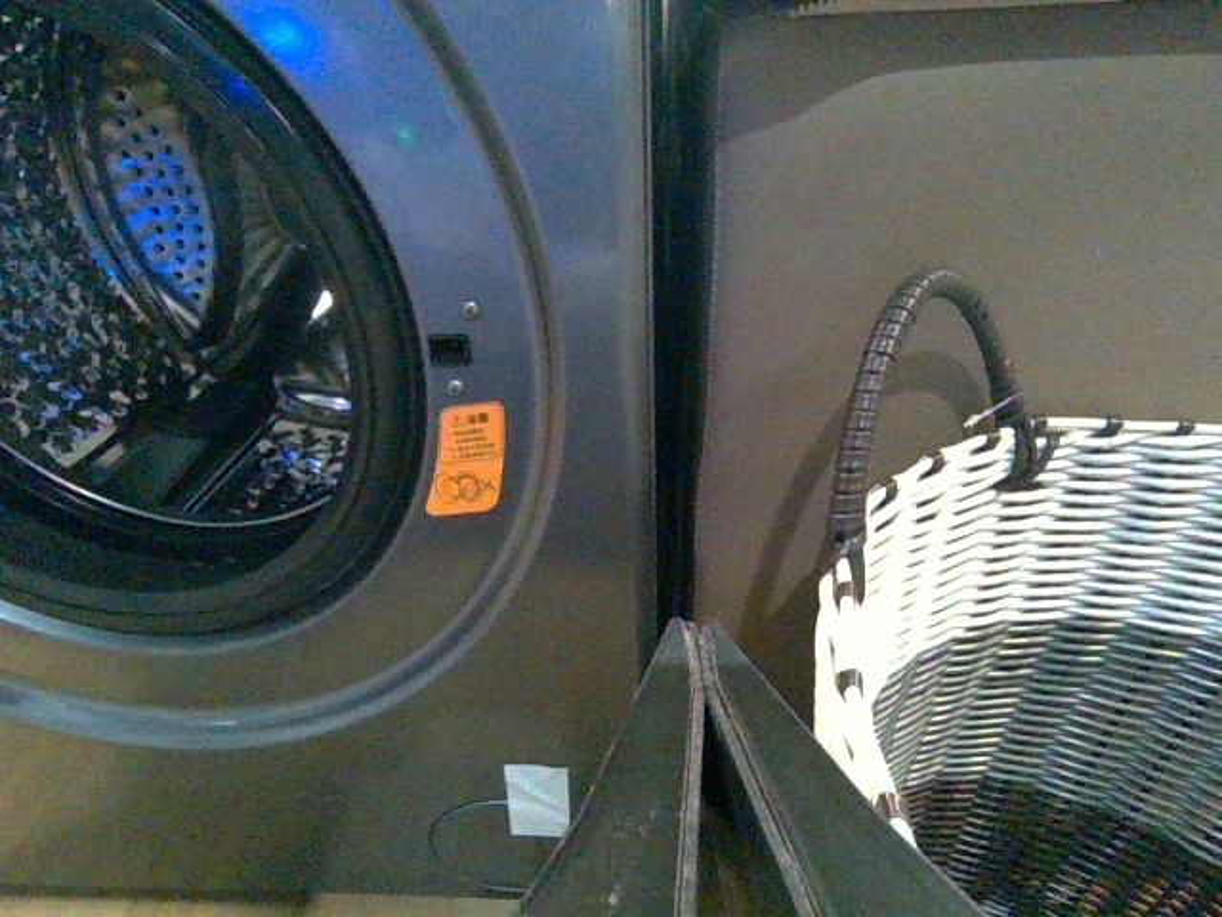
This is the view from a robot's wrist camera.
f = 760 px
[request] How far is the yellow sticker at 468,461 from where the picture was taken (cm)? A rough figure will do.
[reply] about 36 centimeters
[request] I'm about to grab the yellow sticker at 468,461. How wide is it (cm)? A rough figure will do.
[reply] about 3 centimeters
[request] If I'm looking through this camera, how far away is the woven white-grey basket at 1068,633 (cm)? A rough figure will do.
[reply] about 39 centimeters
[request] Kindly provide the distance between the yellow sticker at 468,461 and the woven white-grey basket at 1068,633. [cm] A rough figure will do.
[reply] about 32 centimeters
